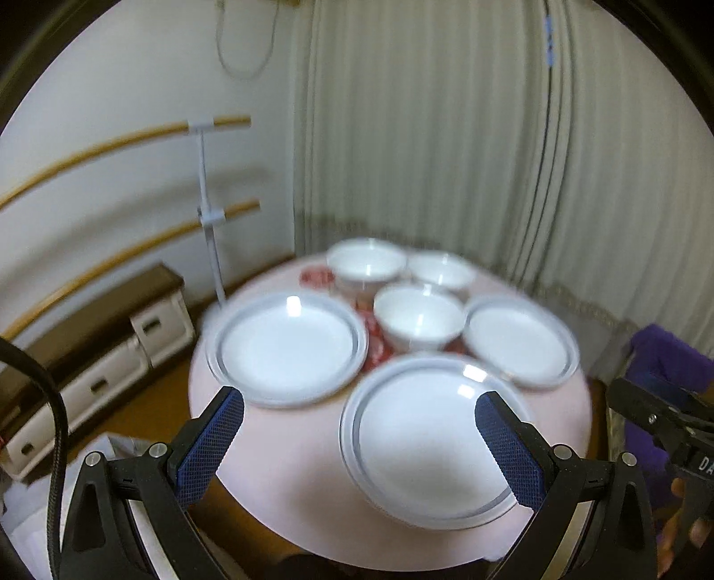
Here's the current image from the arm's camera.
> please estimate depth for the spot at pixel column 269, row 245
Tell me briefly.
The camera is 2.03 meters from the spot at pixel column 269, row 245.
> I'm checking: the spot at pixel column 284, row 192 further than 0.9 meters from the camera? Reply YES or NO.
YES
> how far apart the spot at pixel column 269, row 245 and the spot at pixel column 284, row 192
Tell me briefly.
Roughly 0.41 meters in a straight line.
